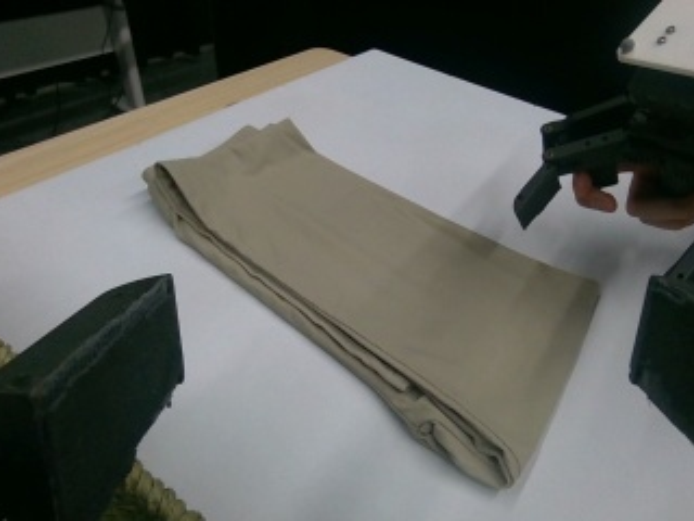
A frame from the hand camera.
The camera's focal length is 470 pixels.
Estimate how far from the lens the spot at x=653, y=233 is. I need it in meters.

0.411 meters.

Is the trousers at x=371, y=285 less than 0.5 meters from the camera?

Yes.

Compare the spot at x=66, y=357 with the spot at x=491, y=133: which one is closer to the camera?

The spot at x=66, y=357.

